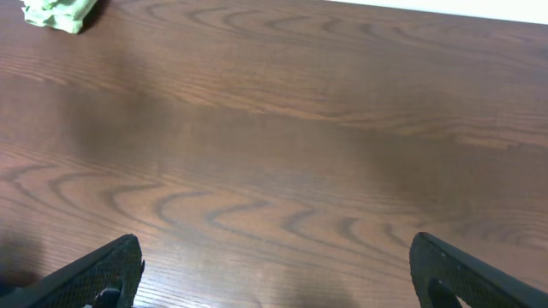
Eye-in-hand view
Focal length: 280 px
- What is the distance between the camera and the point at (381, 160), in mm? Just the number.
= 524
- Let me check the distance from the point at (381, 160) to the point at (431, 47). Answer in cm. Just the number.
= 31.4
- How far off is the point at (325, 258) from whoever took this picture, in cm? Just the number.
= 46.0
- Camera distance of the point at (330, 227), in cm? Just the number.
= 48.0
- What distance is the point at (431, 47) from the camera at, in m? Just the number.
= 0.626
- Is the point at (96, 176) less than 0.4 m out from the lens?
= No.
